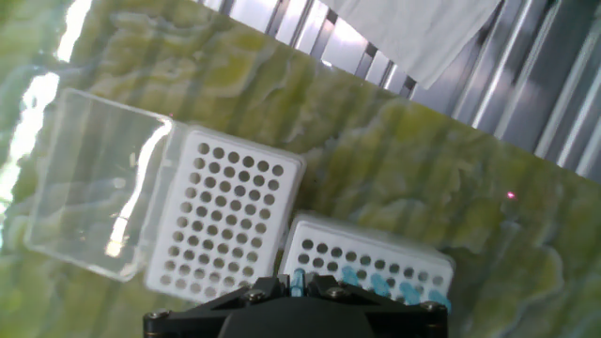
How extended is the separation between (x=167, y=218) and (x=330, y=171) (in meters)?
0.13

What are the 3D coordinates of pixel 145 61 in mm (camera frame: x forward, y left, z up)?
(328, 122, 80)

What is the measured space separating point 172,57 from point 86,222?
0.15 m

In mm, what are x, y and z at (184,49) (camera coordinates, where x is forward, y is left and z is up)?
(329, 92, 90)

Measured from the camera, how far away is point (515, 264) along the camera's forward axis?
35.0 centimetres

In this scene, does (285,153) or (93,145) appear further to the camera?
(93,145)

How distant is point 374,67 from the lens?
0.34 m

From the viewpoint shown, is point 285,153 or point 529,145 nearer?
point 285,153

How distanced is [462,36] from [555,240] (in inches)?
7.23

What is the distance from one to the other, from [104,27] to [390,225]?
271 mm

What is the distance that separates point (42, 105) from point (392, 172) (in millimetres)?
277

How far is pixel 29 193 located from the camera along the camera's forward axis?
1.090ft

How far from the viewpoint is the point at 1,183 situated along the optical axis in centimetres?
33.1

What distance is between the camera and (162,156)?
332 millimetres

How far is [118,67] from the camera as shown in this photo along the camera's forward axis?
0.33 meters

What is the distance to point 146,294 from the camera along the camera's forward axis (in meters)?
0.34

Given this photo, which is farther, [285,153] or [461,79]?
[461,79]

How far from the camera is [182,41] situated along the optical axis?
329 mm

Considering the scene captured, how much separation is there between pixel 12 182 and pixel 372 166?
0.926ft

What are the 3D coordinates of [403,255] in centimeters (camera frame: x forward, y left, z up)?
(28.8, -6.8, -6.1)

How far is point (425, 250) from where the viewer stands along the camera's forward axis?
313 millimetres
